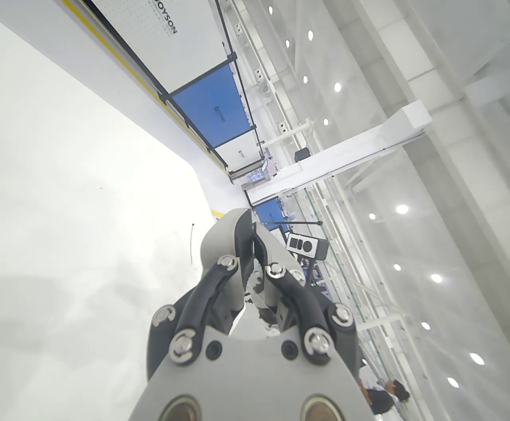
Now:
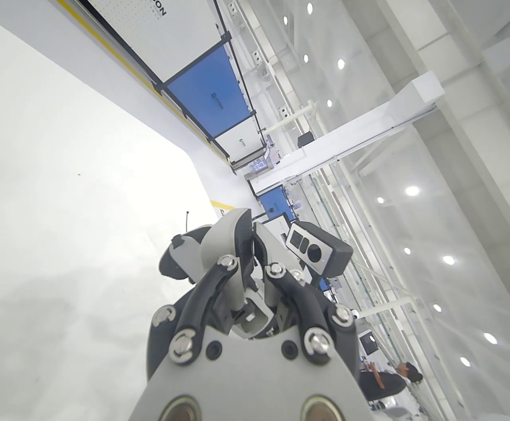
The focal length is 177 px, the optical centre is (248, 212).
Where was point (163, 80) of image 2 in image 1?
[169, 91]
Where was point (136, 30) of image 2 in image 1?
[148, 45]
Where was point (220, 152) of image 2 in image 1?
[219, 162]
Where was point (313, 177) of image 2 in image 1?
[308, 190]
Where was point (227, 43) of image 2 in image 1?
[232, 61]
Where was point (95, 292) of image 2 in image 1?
[106, 298]
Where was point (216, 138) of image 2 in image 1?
[216, 148]
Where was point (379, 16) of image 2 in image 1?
[373, 48]
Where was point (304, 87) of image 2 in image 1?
[302, 105]
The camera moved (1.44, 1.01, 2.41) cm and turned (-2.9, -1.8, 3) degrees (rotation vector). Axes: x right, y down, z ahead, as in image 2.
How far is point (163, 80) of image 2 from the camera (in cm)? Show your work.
Same point in image 1: (169, 91)
Lens distortion: small
Corrected for the turn = (169, 91) rotated by (2.9, 1.8, -3) degrees = (166, 84)
Shift in y = 84 - 80 = 4 px, too small to triangulate
Depth by eye ≈ 148.5 cm
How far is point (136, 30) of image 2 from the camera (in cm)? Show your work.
Same point in image 1: (148, 45)
Lens distortion: small
Corrected for the turn = (148, 45) rotated by (2.9, 1.8, -3) degrees = (141, 36)
Shift in y = 36 - 30 = 6 px, too small to triangulate
Depth by eye ≈ 116.9 cm
